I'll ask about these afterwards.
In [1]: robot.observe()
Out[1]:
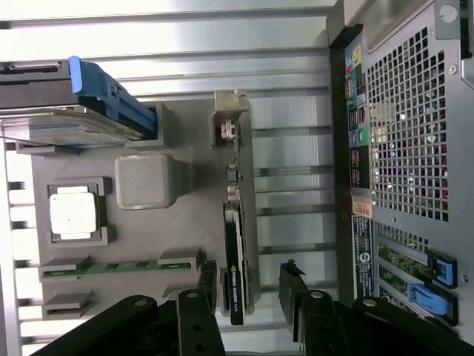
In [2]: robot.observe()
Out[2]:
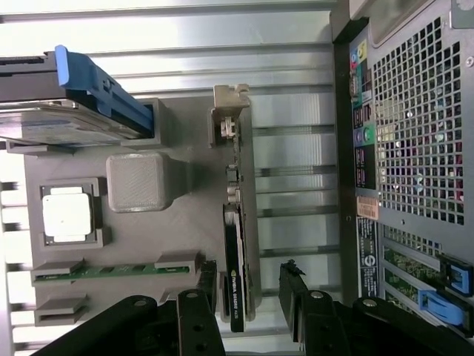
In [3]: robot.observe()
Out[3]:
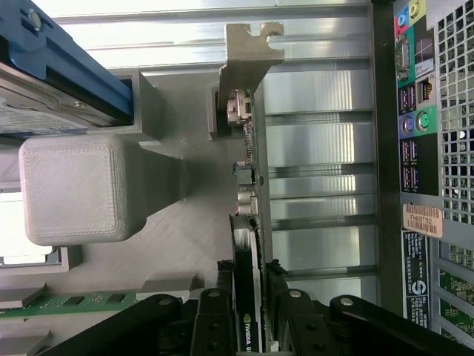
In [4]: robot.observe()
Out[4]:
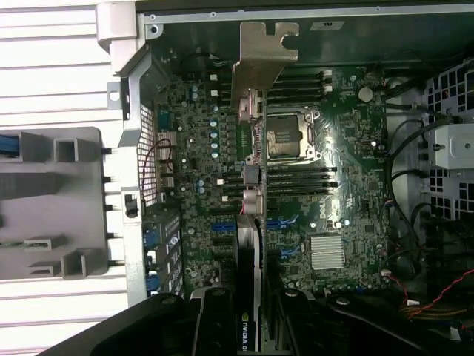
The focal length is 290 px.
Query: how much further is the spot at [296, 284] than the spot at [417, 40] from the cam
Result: 9 cm
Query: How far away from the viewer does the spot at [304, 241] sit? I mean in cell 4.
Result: 40 cm
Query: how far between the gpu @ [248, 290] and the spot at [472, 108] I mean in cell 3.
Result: 14 cm
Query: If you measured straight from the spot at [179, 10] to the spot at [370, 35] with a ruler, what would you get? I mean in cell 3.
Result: 14 cm
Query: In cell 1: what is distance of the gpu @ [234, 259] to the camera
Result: 21 cm
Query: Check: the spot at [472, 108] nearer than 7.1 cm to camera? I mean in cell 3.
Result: Nope
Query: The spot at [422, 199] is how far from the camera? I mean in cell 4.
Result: 41 cm
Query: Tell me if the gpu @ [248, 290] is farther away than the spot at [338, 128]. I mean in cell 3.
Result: Nope
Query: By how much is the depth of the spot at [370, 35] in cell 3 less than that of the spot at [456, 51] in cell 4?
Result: 15 cm
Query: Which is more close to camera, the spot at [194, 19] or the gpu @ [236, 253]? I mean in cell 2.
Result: The gpu @ [236, 253]
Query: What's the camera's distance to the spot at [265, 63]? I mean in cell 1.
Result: 29 cm
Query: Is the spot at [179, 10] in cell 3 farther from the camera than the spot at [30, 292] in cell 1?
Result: Nope
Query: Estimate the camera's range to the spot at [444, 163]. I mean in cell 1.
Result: 16 cm
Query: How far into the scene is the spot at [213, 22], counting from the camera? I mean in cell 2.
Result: 28 cm
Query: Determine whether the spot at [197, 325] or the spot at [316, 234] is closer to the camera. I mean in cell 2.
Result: The spot at [197, 325]
